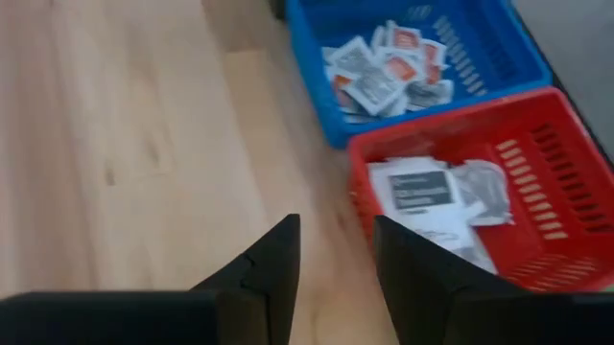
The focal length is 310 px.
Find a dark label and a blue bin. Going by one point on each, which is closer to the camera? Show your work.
Dark label: pixel (420, 190), depth ≈ 17.6 cm
Blue bin: pixel (500, 68), depth ≈ 22.2 cm
Comparison: 17.6 < 22.2
Closer to the camera: dark label
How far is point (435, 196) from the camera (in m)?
0.18
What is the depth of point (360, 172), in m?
0.15
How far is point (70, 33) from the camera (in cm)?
20.6
